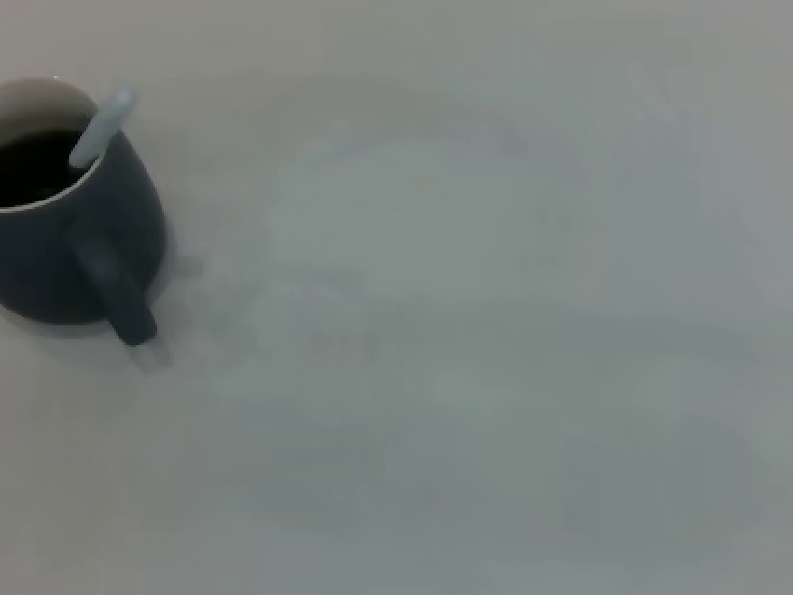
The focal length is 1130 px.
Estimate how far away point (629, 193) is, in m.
0.595
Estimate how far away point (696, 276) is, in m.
0.569
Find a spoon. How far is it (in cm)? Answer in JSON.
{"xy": [112, 114], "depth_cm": 50.1}
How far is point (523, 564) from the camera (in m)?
0.495
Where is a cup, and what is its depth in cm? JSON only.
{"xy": [71, 256], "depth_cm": 52.5}
